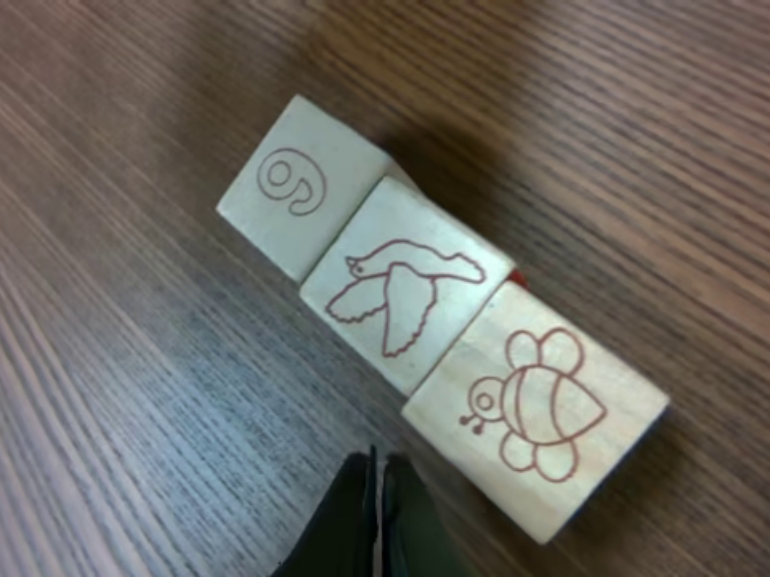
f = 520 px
Jaw opening for the pale wooden cube at (531,407)? Answer in a sentence.
Answer:
The pale wooden cube at (531,407) is approximately 0.030 m in width.
Estimate, in the real 3D scene, the distance from the bird drawing at (392,289) to the pale wooden cube at (531,407). Answer in a sentence.
Answer:
A string stretched from the bird drawing at (392,289) to the pale wooden cube at (531,407) would measure 0.030 m.
